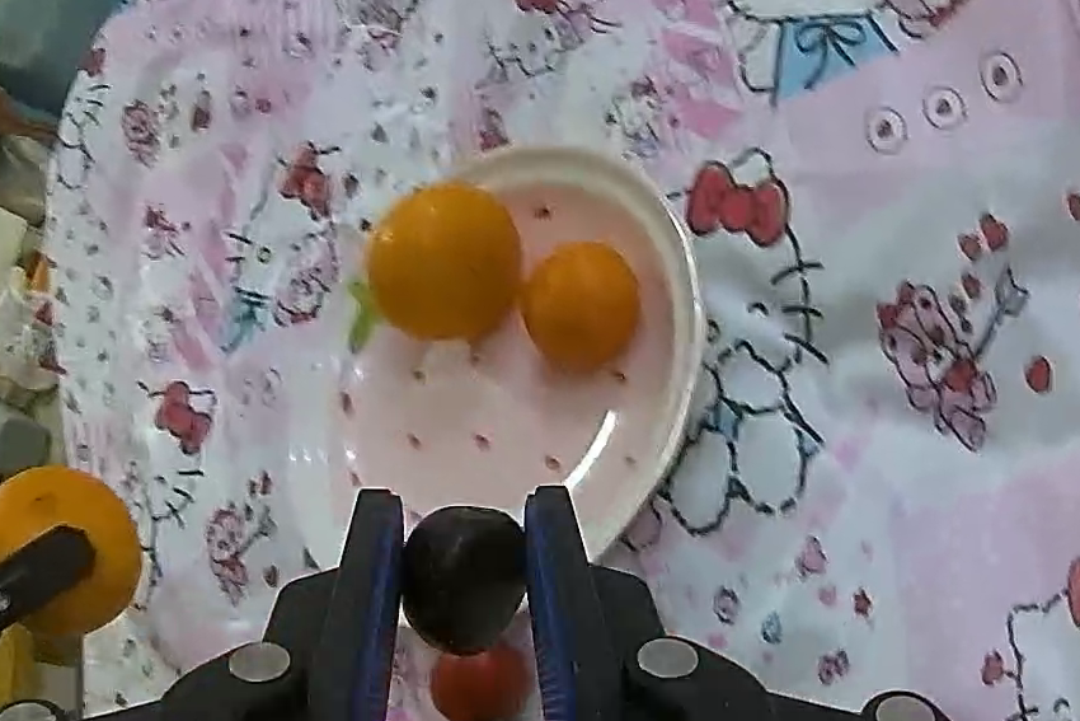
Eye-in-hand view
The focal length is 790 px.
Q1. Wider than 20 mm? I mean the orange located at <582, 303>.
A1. Yes.

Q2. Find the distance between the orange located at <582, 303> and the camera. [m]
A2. 0.273

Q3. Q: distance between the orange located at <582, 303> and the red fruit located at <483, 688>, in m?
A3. 0.138

